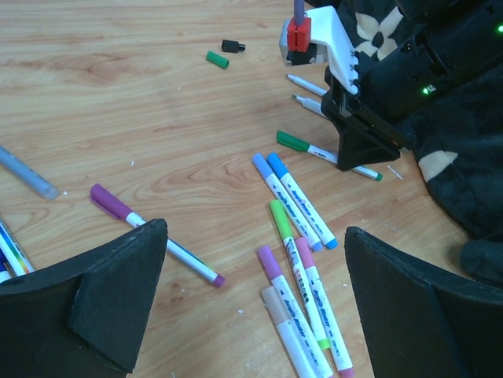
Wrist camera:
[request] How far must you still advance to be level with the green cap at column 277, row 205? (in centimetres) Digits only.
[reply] 10.8
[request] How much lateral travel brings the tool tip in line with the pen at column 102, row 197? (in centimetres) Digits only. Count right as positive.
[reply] -13.4
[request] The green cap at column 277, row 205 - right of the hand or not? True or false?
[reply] true
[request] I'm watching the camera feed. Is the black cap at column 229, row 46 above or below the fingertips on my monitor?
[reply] above
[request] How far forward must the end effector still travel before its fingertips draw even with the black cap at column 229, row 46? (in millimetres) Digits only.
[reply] 357
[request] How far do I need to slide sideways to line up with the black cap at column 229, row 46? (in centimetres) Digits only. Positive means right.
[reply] -4.5
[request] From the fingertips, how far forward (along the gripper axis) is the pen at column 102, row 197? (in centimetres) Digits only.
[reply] 8.2
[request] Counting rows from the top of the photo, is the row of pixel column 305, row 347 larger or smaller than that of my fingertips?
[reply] larger
